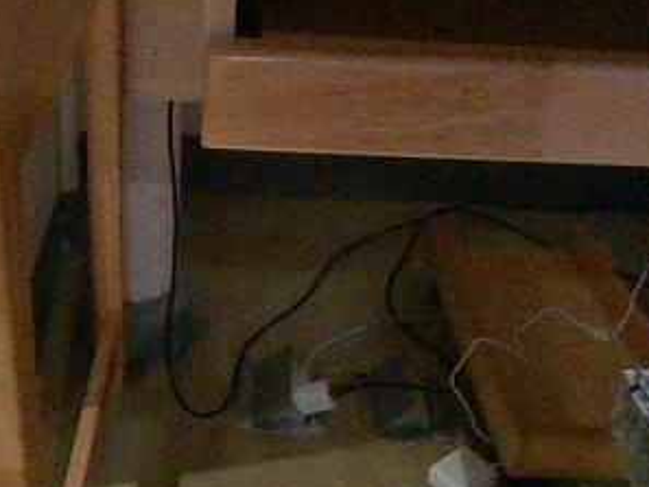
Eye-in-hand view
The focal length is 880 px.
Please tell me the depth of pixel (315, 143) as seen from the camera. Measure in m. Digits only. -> 0.388
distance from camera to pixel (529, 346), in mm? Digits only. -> 1193
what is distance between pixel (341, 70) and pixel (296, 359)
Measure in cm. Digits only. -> 89.4
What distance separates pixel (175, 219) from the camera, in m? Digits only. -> 1.059
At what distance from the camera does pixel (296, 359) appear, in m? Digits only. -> 1.233
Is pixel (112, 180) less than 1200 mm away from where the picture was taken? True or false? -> true
